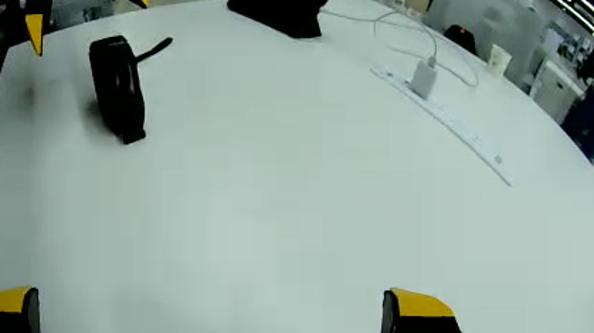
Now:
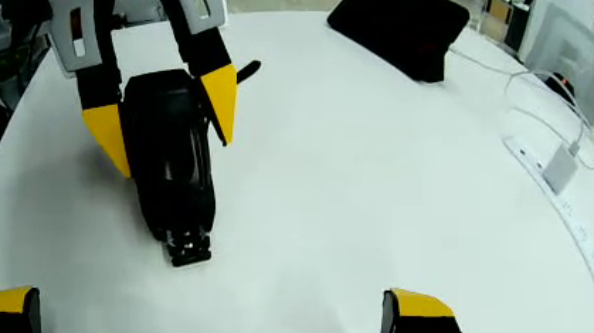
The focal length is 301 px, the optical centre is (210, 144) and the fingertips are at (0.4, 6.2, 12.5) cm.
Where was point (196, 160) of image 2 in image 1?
[133, 80]
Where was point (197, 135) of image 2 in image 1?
[132, 66]
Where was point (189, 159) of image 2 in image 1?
[129, 80]
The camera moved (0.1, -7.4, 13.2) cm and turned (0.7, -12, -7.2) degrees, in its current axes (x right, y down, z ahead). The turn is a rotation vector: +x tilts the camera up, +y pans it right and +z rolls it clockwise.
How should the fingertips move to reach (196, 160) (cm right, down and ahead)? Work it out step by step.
Same point in image 1: (133, 80)
Lens distortion: too large to triangulate
Estimated depth ~ 16.1 cm
Right of the camera = (x - centre x) * depth / focal length = (196 - 210) * 16.1 / 301 = -0.7 cm
Down from the camera = (y - centre y) * depth / focal length = (160 - 144) * 16.1 / 301 = 0.9 cm
Offset = (right, down, depth) - fingertips = (-0.7, 0.9, 16.1) - (0.4, 6.2, 12.5) = (-1.1, -5.3, 3.6) cm
Between the fingers? no
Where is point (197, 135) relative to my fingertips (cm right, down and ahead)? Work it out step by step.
Same point in image 1: (132, 66)
Lens distortion: too large to triangulate
Estimated depth ~ 15.9 cm
Right of the camera = (x - centre x) * depth / focal length = (197 - 210) * 15.9 / 301 = -0.7 cm
Down from the camera = (y - centre y) * depth / focal length = (135 - 144) * 15.9 / 301 = -0.5 cm
Offset = (right, down, depth) - fingertips = (-0.7, -0.5, 15.9) - (0.4, 6.2, 12.5) = (-1.1, -6.7, 3.4) cm
Between the fingers? no
